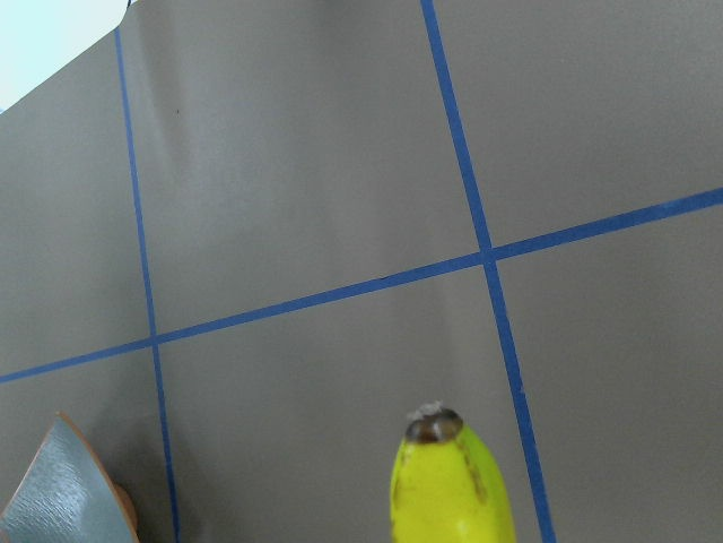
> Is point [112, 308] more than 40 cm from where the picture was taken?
yep
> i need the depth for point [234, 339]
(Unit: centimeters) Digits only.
53.7
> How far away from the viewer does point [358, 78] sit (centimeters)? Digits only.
47.3
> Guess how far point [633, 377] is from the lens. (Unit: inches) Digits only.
13.8
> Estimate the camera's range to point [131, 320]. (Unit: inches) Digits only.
24.5
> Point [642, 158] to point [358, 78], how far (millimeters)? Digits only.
247
